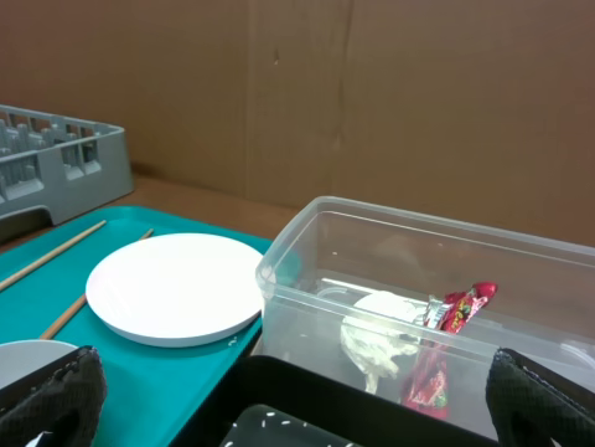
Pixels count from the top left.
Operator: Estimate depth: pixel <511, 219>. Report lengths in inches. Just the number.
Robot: 21.8
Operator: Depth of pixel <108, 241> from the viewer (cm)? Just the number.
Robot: 50.3
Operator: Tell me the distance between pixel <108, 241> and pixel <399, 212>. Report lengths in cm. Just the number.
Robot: 35.6
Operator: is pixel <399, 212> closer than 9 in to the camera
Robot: No
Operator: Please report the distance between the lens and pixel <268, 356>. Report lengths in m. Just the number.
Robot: 0.293
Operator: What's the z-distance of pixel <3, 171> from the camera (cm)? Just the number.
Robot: 46.4
